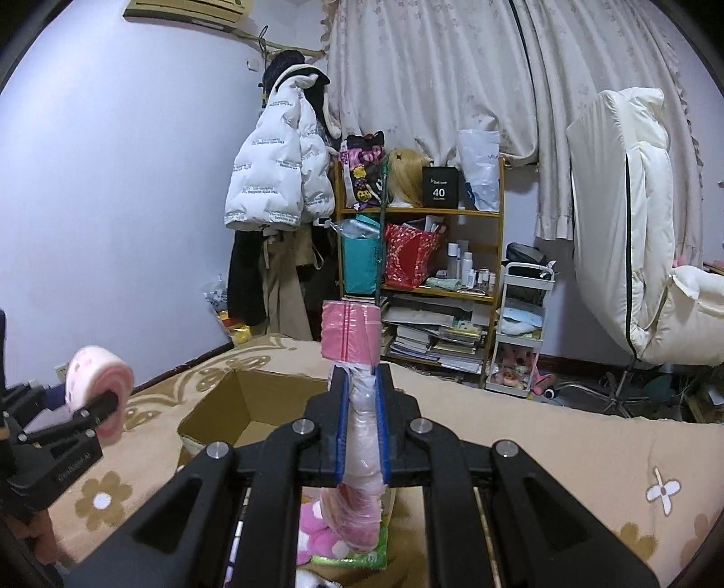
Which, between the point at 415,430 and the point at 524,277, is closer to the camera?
the point at 415,430

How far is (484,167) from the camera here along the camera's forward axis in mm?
874

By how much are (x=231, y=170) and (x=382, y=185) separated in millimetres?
810

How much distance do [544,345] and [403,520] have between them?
1.254m

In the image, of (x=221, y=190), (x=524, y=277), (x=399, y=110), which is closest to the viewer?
(x=524, y=277)

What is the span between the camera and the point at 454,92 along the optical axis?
3.039 ft

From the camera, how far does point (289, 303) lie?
1.276 meters

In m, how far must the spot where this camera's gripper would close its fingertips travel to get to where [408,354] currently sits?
1.112

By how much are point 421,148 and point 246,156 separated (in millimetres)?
765

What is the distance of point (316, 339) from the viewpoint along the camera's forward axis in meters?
1.360

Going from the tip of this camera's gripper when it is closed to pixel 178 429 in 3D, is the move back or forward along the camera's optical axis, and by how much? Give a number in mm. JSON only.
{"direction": "forward", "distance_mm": 112}

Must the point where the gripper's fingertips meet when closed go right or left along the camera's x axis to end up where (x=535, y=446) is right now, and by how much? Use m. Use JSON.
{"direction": "right", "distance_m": 0.269}

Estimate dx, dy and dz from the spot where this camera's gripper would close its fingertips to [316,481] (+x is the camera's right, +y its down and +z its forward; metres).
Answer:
(-0.012, 0.008, -0.071)

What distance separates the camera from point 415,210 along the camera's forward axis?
1.034 metres

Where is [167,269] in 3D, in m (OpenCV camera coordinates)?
(-0.892, -0.140, 1.059)

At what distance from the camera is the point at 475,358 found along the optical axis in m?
1.103

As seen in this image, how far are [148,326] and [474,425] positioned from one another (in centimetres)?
131.4

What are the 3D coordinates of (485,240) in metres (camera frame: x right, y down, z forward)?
(0.567, -0.272, 1.163)

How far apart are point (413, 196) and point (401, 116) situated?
1.425 feet

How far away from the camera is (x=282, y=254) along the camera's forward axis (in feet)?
3.949

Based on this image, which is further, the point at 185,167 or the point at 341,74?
the point at 341,74

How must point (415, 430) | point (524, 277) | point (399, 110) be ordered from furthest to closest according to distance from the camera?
1. point (399, 110)
2. point (524, 277)
3. point (415, 430)

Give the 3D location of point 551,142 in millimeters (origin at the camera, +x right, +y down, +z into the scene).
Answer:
(761, -630, 786)

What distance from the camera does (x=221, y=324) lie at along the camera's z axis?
124.6 cm

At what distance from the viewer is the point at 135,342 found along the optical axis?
3.133 ft

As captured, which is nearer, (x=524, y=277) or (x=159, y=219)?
(x=524, y=277)

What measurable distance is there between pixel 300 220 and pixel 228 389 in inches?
33.36
